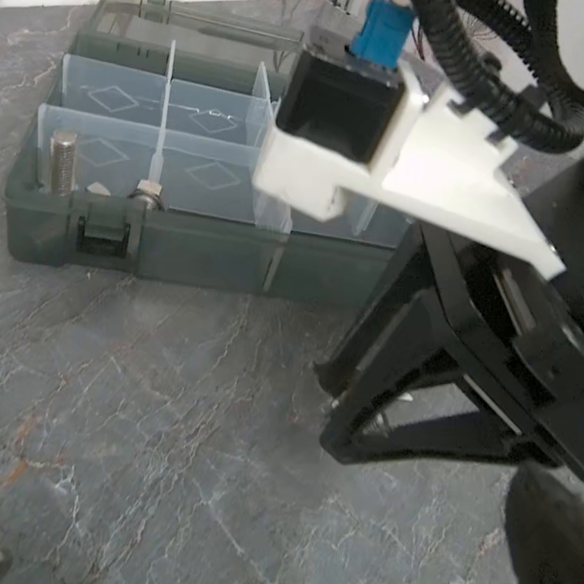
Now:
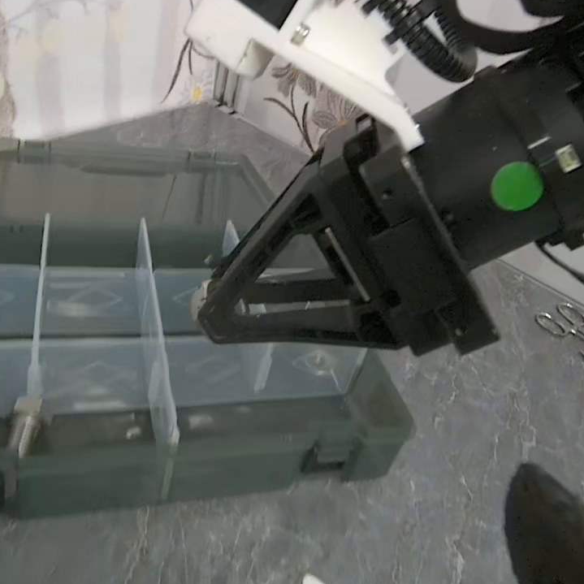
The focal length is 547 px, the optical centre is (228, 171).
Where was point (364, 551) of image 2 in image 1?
hidden
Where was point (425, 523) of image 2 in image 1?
hidden
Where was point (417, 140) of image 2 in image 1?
moved
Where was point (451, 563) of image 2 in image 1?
hidden
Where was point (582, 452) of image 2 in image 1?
out of view
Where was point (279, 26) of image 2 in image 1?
moved
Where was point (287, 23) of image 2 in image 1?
moved
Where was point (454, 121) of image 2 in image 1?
moved
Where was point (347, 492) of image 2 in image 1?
hidden
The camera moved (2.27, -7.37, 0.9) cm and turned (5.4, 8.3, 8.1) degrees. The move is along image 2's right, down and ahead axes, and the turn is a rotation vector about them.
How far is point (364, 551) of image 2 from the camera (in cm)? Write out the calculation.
Same point in image 1: hidden, so can't triangulate
Depth ≈ 30.2 cm
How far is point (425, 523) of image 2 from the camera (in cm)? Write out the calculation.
Same point in image 1: hidden, so can't triangulate
Depth ≈ 32.4 cm
